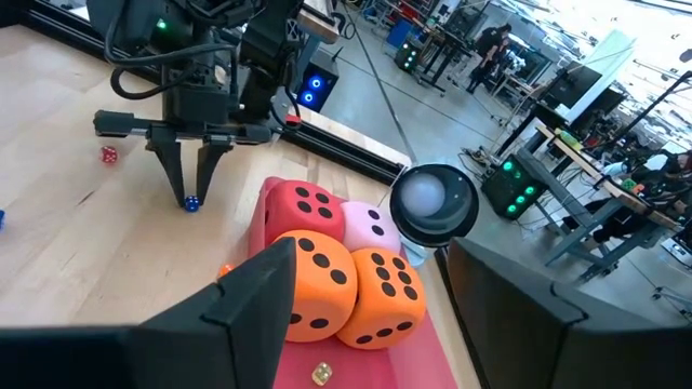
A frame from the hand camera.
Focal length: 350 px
Prompt: If pixel rows were numbered from the bottom of the photo upward, which of the pale pink die near (371, 227) or the small amber die near (322, 371) would sit on a higher-numbered row?
Response: The pale pink die.

Prompt: If the photo were flipped upside down, which of the small amber die near (322, 371) or the pale pink die near (371, 227) would end up nearer the bottom edge?
Response: The pale pink die.

Prompt: Quick one, camera's view: which side of the red die near (304, 209) is closer to the gripper, left or right?
Response: Right.

